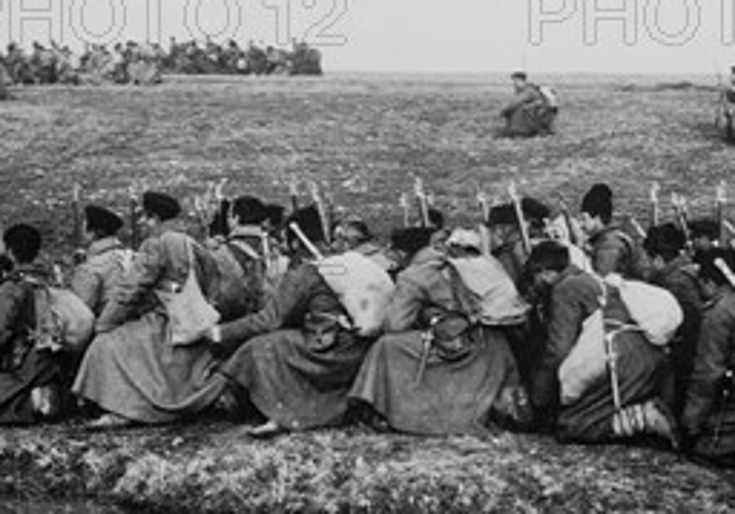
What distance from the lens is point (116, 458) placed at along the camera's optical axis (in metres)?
8.87

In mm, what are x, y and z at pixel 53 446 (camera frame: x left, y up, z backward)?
(2180, -1311, -9127)

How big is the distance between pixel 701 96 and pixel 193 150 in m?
12.5

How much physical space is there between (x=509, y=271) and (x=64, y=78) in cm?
2587

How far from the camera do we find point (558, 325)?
30.5 ft

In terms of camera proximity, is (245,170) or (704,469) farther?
(245,170)

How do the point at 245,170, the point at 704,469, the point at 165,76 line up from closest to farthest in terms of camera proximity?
the point at 704,469, the point at 245,170, the point at 165,76

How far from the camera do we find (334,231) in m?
10.8

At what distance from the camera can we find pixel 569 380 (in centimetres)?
912

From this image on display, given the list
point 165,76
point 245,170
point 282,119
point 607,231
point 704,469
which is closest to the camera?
point 704,469

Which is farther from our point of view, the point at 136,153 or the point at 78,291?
the point at 136,153

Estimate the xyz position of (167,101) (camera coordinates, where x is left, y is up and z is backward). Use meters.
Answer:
(3.83, 2.97, -25.81)

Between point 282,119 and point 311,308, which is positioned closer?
point 311,308

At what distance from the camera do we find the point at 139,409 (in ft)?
31.6

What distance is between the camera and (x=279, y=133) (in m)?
22.4

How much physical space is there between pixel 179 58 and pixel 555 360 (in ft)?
111

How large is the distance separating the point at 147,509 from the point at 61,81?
2738 centimetres

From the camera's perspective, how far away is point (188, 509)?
27.4 feet

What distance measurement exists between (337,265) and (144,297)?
1.51 metres

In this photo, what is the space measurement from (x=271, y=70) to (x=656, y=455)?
35414 mm

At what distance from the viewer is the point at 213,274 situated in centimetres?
1011

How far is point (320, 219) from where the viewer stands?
34.0 ft

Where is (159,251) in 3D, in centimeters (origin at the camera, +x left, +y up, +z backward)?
(153, 5, -983)
